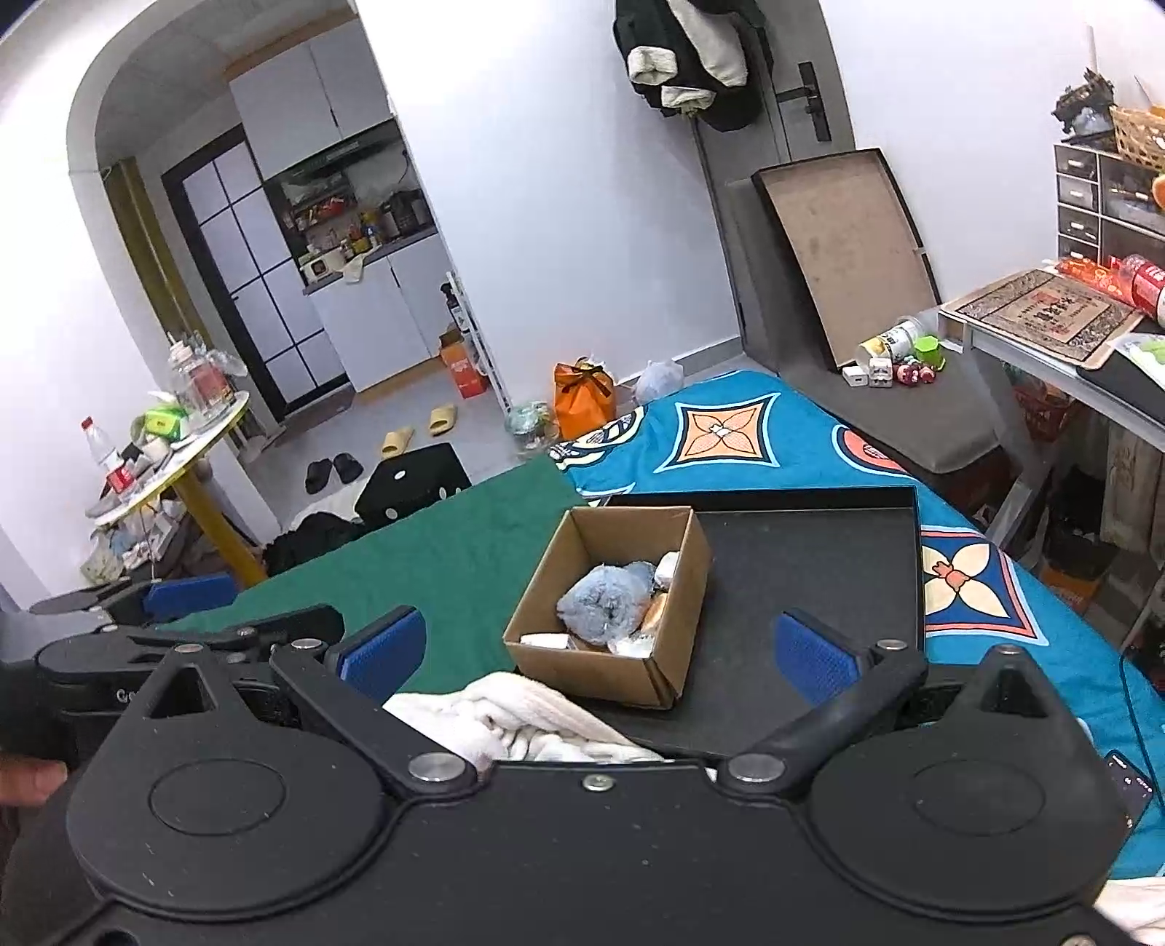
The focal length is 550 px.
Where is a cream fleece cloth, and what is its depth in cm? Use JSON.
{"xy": [510, 717], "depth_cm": 43.6}
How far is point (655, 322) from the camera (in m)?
1.851
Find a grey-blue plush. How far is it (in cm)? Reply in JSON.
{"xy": [605, 599], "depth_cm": 53.5}
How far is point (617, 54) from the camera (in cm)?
133.0
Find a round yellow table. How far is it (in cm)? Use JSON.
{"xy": [183, 452], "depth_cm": 97.9}
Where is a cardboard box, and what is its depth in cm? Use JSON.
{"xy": [598, 674], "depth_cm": 46.3}
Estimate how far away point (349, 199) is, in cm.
261.2
